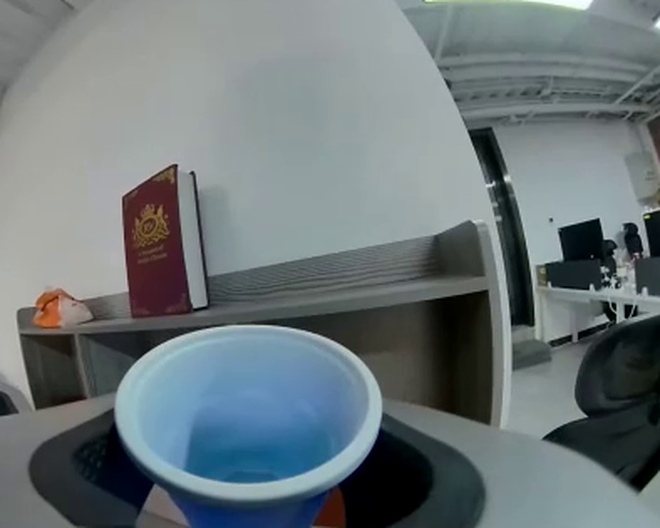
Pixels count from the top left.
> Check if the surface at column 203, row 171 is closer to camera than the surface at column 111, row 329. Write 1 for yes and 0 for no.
0
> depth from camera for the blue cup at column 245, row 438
104 mm
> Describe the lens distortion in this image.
Strong wide-angle, fisheye-like curving
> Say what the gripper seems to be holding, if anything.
It seems to be holding a blue cup.
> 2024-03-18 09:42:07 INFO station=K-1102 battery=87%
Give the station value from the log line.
K-1102
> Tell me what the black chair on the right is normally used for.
It is normally used for sitting on, such as at a desk.
